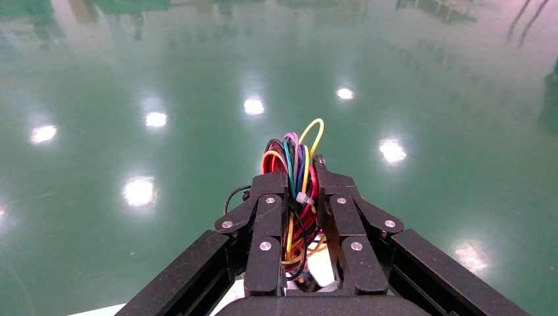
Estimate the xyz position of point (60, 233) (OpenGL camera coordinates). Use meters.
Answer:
(-0.627, -0.205, -0.809)

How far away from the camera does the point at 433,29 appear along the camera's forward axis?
2188 millimetres

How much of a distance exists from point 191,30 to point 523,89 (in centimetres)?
204.1

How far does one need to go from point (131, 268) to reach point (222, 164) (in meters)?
0.432

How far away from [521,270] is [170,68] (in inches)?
65.89

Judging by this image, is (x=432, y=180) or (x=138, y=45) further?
(x=138, y=45)

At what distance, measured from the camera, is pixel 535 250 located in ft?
2.696

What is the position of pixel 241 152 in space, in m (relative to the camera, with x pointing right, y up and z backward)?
(-0.150, 0.033, -1.083)

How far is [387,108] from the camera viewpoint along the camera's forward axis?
52.96 inches

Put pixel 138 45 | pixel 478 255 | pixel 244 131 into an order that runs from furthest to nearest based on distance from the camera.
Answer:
1. pixel 138 45
2. pixel 244 131
3. pixel 478 255

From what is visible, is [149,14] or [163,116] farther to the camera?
[149,14]

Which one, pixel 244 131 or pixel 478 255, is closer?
pixel 478 255

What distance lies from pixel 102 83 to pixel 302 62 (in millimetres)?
1057

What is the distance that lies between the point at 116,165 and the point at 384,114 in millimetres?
1120

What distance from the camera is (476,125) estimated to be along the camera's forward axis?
1270 millimetres

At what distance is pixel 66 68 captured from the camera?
4.973 ft

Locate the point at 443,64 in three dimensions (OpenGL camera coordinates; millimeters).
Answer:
(984, 586, -1729)

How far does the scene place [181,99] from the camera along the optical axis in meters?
1.333

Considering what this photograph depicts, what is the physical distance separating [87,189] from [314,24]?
1.879 meters

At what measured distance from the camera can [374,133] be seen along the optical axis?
120.0cm

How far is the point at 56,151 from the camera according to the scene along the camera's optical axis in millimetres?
1048

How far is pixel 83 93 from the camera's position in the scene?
1344mm

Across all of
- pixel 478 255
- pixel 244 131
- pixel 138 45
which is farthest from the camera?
pixel 138 45
